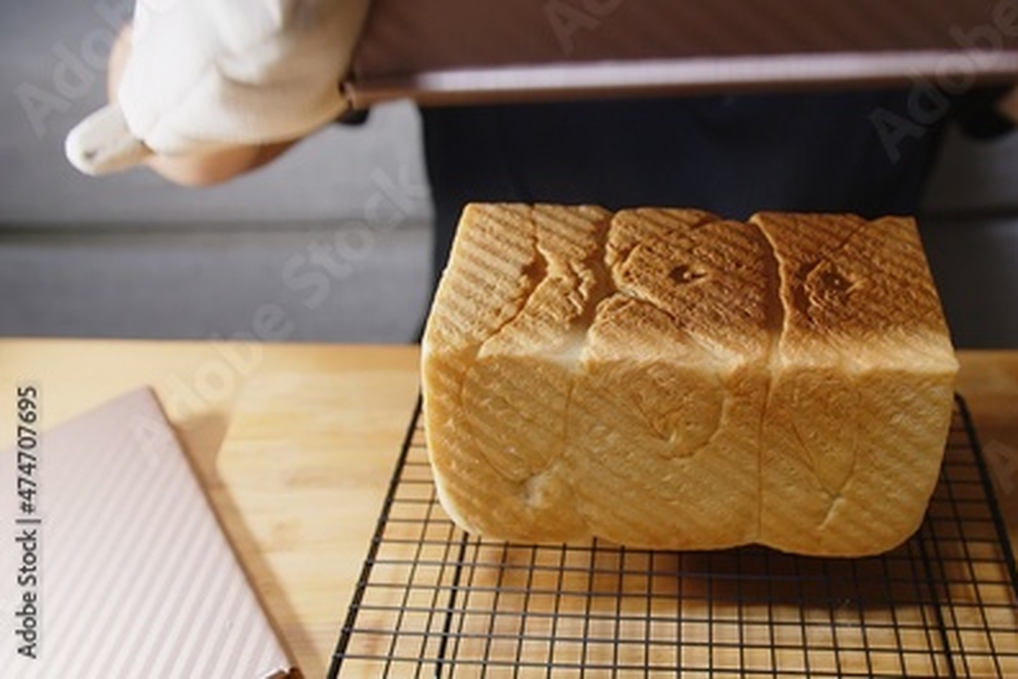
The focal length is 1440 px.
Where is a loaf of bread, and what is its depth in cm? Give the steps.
Location: (685, 379)
Opposite edges: (422, 369), (952, 389)
Size in the image = sqrt((952 - 422)**2 + (389 - 369)**2) = 530 px
True size ~ 19.5 cm
Distance = focal length * true size / size in the image = 1440 * 19.5 / 530 = 53.0 cm
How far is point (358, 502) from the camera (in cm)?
59.6
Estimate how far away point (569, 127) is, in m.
0.735
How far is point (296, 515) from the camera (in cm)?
59.0
